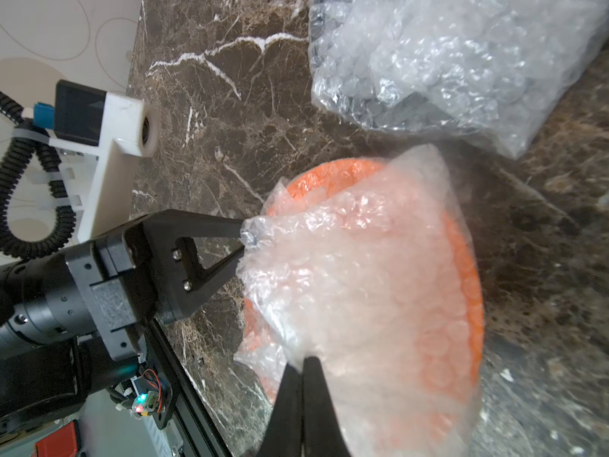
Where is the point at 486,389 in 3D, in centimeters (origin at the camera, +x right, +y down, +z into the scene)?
(9.0, 7.4, 12.8)

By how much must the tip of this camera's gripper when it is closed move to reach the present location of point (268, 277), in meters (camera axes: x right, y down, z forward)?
(-0.015, -0.031, 0.010)

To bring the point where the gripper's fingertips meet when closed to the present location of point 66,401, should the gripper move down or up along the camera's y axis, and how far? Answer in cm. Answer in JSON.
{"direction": "down", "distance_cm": 11.8}

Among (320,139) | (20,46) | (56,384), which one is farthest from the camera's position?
(20,46)

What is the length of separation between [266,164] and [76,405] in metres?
0.32

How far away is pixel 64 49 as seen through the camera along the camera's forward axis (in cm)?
39.2

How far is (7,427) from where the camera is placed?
9.01 inches

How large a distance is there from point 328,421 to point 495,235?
0.11 metres

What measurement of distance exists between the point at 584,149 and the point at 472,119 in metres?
0.05

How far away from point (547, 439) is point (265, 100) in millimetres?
260

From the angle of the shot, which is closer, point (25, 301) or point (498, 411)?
point (498, 411)

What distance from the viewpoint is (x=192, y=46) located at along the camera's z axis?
294 millimetres

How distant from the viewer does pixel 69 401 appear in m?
0.27

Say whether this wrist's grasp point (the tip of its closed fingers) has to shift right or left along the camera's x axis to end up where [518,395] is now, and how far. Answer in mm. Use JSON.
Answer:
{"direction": "right", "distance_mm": 100}

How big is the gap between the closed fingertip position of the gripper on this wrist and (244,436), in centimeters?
19.9

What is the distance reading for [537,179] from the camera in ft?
0.38

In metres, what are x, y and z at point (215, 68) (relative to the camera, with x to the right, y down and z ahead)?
(-0.094, -0.156, 0.267)

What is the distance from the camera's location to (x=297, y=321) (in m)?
0.10

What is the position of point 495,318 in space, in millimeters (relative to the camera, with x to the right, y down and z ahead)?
(93, 41, 125)

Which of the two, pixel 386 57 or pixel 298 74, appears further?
pixel 298 74

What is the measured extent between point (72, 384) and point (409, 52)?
40.9cm

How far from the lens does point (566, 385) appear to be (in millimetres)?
110

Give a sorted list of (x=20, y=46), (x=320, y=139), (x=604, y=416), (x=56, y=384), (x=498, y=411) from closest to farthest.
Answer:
(x=604, y=416) → (x=498, y=411) → (x=320, y=139) → (x=56, y=384) → (x=20, y=46)

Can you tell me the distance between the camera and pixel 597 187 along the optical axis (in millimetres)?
105

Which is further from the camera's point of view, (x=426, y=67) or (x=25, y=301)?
(x=25, y=301)

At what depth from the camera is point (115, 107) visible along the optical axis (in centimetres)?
14.5

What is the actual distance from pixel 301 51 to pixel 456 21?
0.12 m
